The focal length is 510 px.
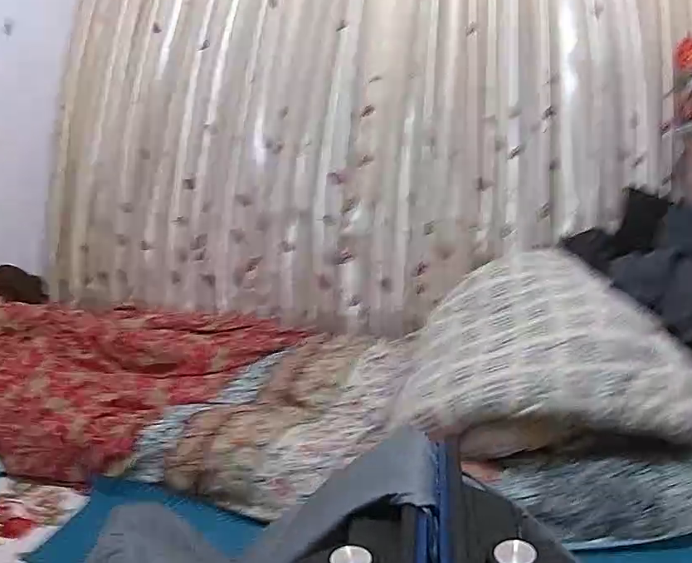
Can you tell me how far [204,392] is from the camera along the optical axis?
1111 mm

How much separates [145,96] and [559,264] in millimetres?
1309

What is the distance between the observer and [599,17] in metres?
1.159

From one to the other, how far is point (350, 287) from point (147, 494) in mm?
783

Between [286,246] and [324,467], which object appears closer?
[324,467]

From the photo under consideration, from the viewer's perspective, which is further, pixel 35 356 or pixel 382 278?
pixel 382 278

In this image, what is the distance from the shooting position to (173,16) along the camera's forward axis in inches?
55.22

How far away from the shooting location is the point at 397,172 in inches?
53.20

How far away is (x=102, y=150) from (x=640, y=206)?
63.58 inches

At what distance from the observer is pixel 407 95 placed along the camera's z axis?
1314 mm

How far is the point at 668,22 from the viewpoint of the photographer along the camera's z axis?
1.111m

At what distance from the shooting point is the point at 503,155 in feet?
4.236

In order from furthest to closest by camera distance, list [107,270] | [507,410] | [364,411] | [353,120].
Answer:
[107,270]
[353,120]
[364,411]
[507,410]

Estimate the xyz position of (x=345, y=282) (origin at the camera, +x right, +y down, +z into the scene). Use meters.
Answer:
(-0.001, 0.003, 1.419)

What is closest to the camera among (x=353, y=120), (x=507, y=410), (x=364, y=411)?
(x=507, y=410)

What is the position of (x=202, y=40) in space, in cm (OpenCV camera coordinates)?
(-45.9, -73.5, 139.8)

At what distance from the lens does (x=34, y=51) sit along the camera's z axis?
1.307 meters

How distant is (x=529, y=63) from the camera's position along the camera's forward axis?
4.044 feet

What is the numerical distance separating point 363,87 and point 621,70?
71.9cm

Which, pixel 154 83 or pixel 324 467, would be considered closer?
pixel 324 467

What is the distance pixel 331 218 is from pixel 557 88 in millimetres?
719

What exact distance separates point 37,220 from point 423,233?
1268 millimetres

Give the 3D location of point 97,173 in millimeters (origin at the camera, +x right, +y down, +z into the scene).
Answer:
(-821, -361, 1504)
